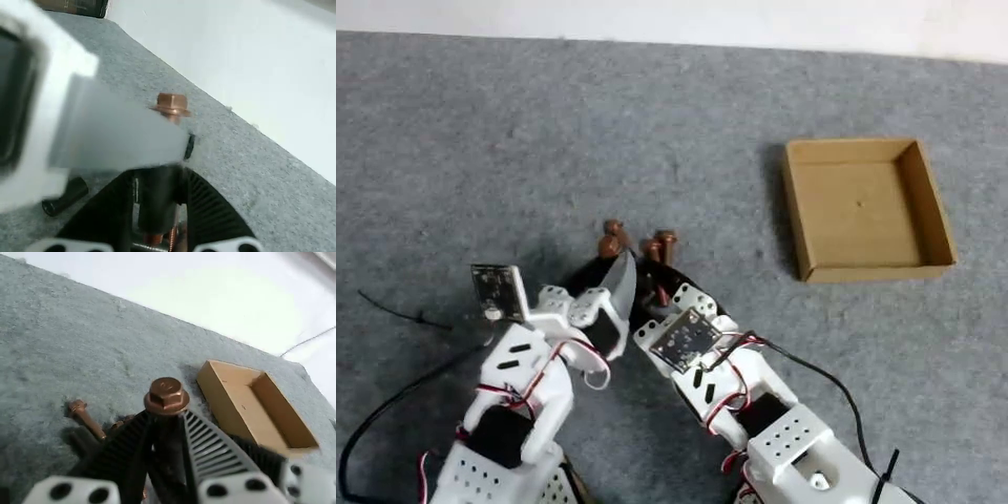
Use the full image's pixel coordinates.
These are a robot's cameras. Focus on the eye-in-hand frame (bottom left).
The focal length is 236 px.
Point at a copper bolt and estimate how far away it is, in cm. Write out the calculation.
Pixel: (167, 395)
Edge pixels: (149, 388), (186, 406)
Size in the image = √((186 − 149)² + (406 − 388)²) = 41 px
Real size ≈ 2.0 cm
Depth = focal length × real size / size in the image = 236 × 2.0 / 41 = 11.5 cm
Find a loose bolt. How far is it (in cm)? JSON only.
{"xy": [84, 416], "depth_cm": 23.6}
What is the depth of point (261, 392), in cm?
46.4
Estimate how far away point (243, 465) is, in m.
0.086
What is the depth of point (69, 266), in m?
0.390
